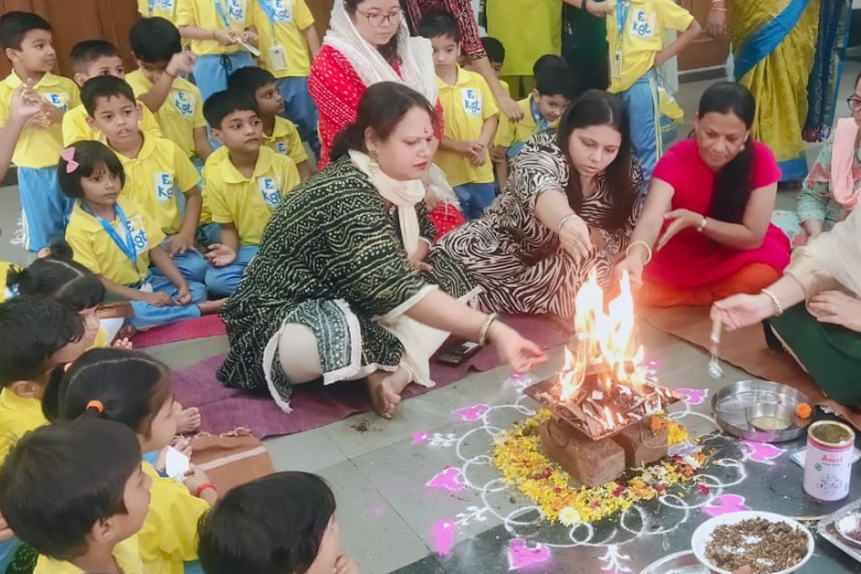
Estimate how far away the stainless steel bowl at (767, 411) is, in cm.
318.0
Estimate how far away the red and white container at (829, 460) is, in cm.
262.3
